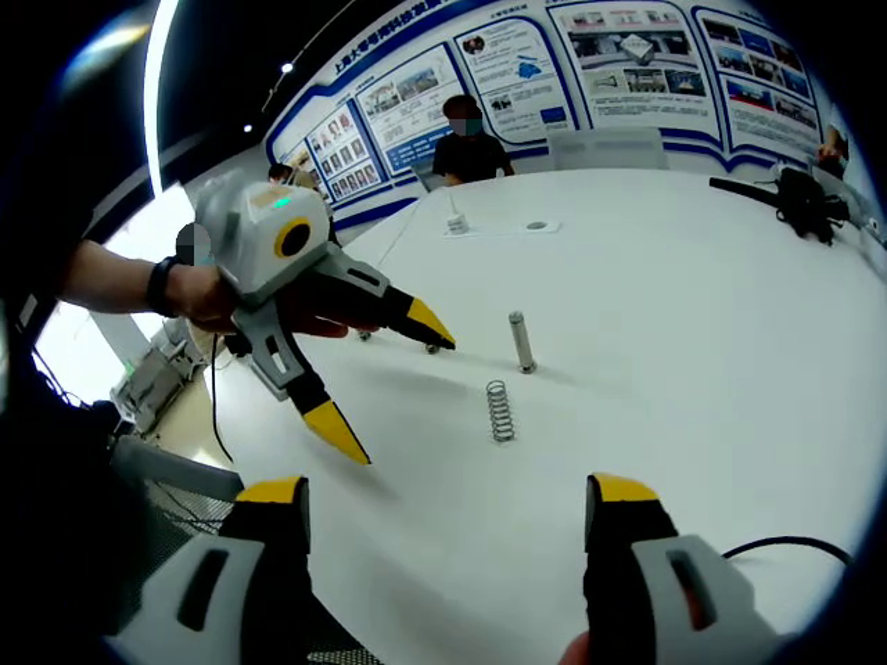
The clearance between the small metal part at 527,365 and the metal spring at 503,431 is 2.0 cm.
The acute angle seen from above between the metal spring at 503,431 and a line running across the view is 88°.
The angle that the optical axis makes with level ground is 34°.
